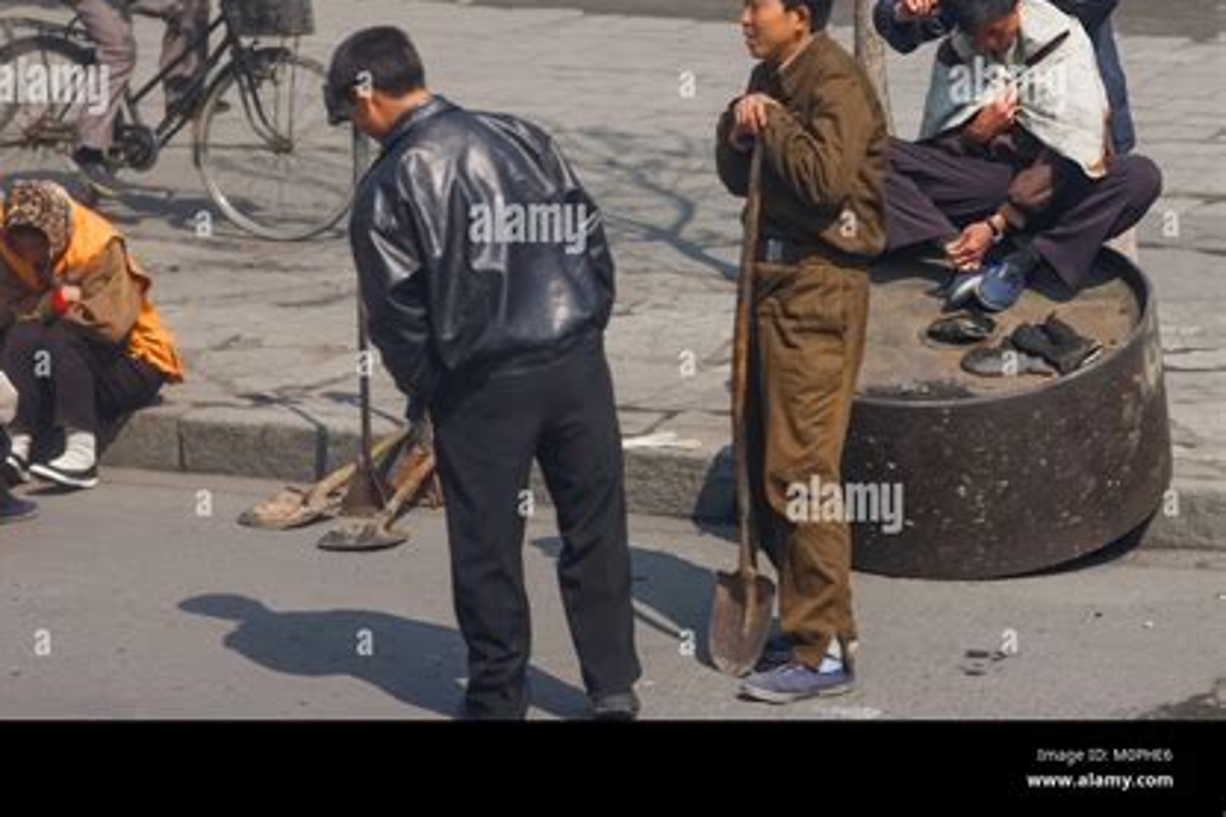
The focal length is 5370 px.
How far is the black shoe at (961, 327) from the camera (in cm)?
1452.6
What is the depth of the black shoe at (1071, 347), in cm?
1418.6
